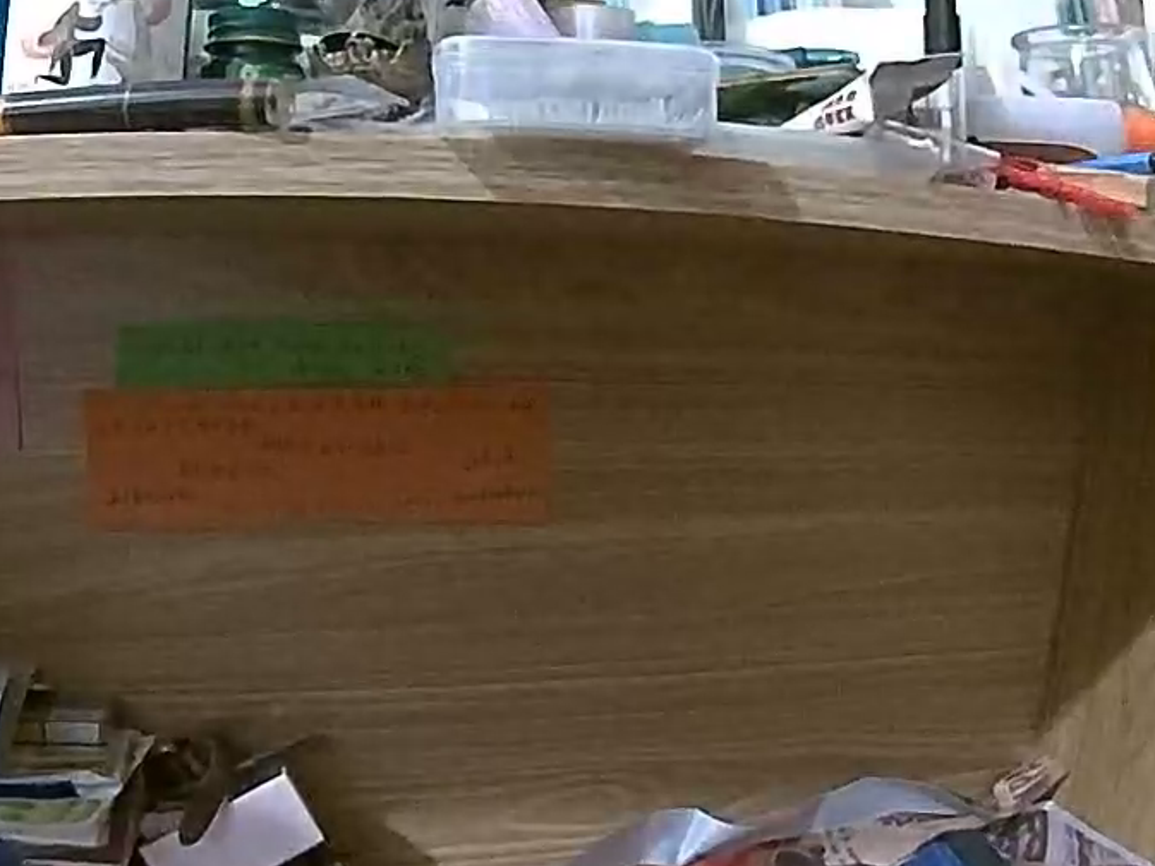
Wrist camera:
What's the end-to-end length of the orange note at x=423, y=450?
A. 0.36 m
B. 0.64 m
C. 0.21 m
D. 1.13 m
C
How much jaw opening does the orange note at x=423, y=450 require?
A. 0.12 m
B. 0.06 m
B
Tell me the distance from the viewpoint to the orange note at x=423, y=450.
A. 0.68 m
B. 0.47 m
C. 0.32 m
B
